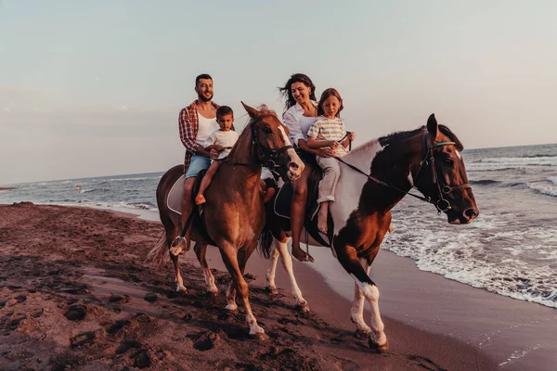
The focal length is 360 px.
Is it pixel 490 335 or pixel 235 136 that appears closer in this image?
pixel 490 335

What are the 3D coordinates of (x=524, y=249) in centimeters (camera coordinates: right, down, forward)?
(462, 119, 668)

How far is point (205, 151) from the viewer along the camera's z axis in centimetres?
449

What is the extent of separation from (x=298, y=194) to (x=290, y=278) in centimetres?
152

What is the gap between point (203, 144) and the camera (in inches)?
194

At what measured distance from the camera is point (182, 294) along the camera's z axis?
16.4ft

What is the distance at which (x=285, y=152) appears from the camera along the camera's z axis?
3.39 metres

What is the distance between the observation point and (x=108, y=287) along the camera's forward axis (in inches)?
197

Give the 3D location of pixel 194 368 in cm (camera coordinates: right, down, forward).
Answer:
(-70, 154, 299)

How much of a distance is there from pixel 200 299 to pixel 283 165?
2.52 meters

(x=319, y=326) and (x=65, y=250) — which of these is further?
(x=65, y=250)

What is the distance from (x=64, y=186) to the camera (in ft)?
212

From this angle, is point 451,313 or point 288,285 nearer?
point 451,313

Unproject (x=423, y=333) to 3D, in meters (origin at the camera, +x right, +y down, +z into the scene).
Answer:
(1.57, 1.60, 3.85)

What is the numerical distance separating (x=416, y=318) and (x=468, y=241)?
4.32 meters

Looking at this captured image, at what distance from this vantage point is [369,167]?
11.8ft

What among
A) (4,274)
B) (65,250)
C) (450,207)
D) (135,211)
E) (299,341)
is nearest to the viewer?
(450,207)

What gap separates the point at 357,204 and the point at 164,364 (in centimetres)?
227

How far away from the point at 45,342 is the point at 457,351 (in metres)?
3.86

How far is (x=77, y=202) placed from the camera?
87.9 ft

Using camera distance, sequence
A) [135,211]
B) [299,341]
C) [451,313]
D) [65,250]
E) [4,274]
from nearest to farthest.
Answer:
[299,341] → [451,313] → [4,274] → [65,250] → [135,211]

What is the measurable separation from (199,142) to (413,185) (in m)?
2.97

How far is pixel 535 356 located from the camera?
129 inches
